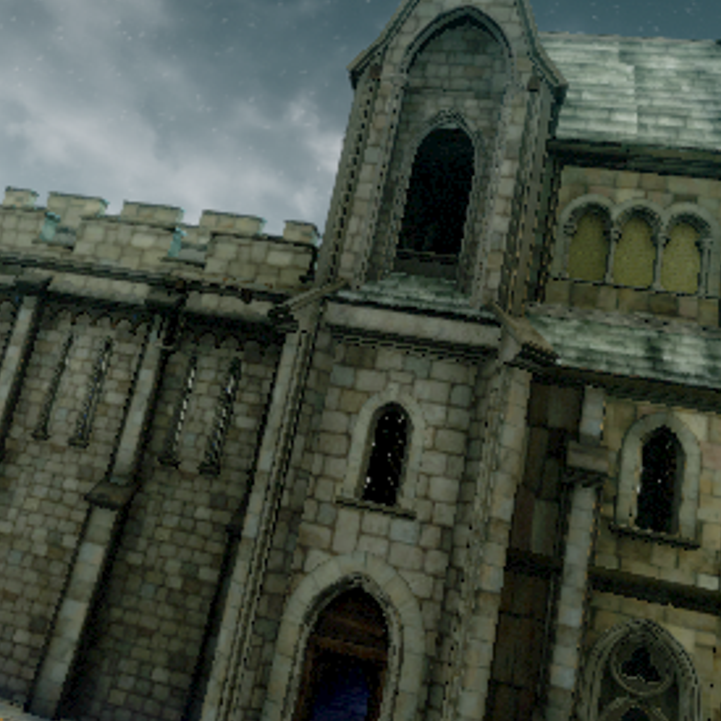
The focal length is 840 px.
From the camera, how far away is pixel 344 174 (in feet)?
56.1

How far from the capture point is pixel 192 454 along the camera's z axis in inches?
725

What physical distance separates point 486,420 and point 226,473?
606cm

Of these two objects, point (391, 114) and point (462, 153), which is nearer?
point (391, 114)

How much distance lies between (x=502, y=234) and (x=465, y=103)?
10.9 feet

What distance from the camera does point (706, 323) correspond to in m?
17.8

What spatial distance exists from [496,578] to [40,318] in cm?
1211

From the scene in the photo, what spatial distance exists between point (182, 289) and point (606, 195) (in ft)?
31.9

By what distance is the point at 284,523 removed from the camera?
50.3 feet

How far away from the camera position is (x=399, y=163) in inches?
688

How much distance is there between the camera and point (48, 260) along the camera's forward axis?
1969cm

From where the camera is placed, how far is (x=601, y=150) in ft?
61.7

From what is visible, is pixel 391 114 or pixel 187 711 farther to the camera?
pixel 391 114

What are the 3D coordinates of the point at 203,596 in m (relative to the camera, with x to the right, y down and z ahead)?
(-3.32, 4.81, 17.44)

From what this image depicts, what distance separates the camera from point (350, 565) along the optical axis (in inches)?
600

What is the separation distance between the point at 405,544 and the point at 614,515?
12.7ft

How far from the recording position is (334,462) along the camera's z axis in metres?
15.7

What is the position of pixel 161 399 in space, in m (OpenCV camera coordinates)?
(-4.58, 0.83, 18.81)

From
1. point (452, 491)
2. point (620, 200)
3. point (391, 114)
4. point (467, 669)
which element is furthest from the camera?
point (620, 200)

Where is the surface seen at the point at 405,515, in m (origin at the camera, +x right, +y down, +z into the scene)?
(0.72, 2.69, 15.22)

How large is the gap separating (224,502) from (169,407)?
2512 millimetres

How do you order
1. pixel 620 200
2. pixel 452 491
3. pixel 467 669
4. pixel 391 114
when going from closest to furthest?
pixel 467 669, pixel 452 491, pixel 391 114, pixel 620 200

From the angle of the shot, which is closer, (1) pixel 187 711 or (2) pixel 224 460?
(1) pixel 187 711
